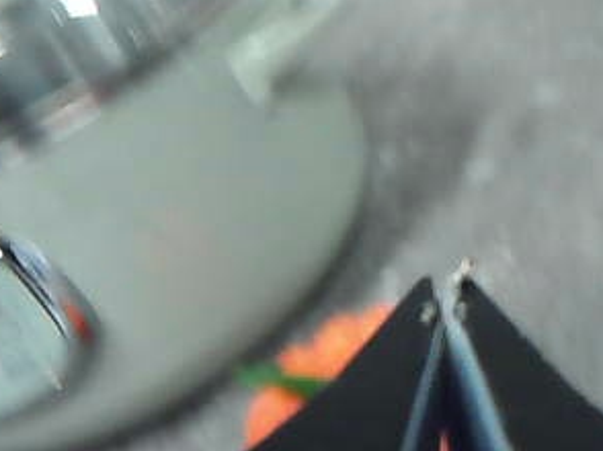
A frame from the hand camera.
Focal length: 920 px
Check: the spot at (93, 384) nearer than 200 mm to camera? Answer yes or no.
no
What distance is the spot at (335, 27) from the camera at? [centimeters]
69.0 cm
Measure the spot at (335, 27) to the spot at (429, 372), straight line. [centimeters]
60.8 cm
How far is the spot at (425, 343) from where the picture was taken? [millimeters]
108 mm
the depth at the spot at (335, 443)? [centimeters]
8.7 cm
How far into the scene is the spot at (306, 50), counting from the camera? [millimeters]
360 mm
